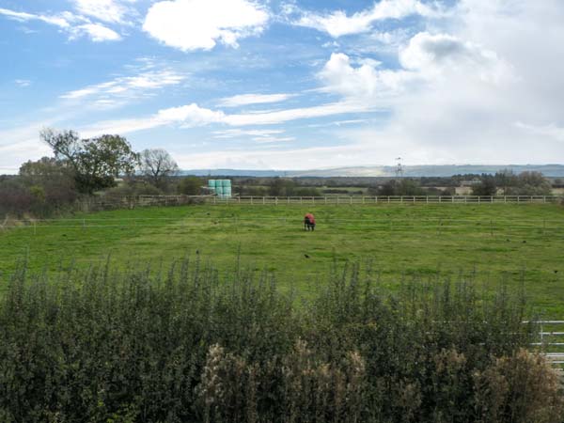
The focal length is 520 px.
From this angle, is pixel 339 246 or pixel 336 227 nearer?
pixel 339 246

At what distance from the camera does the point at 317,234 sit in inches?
1083

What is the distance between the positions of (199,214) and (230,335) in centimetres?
3710

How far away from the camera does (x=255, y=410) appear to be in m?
5.68

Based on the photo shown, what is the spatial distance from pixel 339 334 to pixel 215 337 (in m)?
1.52

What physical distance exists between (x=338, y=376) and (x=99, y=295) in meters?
3.56

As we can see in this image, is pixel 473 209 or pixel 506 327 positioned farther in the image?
pixel 473 209

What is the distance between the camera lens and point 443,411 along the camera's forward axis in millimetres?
5973

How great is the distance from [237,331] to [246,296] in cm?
71

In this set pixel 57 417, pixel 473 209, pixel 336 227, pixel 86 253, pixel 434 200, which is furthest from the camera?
pixel 434 200

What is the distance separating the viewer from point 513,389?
227 inches

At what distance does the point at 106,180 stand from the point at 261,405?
53.1 metres

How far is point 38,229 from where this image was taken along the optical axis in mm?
29625

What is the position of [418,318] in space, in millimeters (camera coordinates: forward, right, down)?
(6793, 1796, 1401)

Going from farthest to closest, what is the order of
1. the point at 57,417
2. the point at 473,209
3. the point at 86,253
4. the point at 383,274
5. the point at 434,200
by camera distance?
the point at 434,200 → the point at 473,209 → the point at 86,253 → the point at 383,274 → the point at 57,417

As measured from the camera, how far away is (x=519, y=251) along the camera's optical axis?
21500 millimetres

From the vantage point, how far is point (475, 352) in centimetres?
631

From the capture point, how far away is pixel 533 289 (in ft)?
44.9

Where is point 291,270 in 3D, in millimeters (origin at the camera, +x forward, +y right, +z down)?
(16656, 318, 1892)

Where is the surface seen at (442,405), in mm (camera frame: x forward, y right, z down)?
(6035, 1870, 2265)

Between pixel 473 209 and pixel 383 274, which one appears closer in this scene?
pixel 383 274

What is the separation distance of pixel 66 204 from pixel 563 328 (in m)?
42.5

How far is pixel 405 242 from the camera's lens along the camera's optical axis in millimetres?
24562
